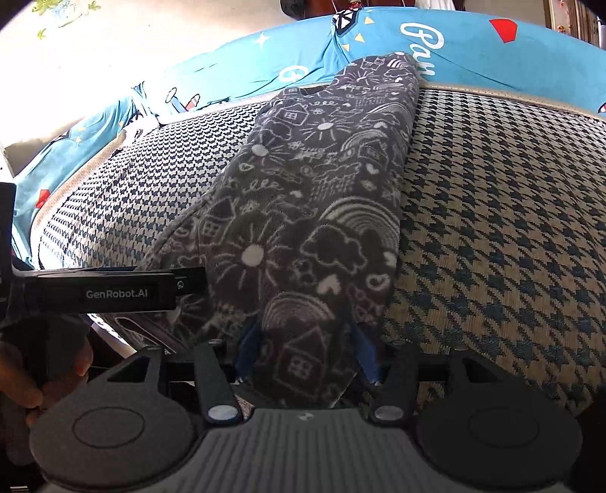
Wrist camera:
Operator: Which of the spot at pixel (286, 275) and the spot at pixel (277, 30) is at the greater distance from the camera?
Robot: spot at pixel (277, 30)
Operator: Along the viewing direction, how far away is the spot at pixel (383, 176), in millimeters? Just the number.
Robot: 211
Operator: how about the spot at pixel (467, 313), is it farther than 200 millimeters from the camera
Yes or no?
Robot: no
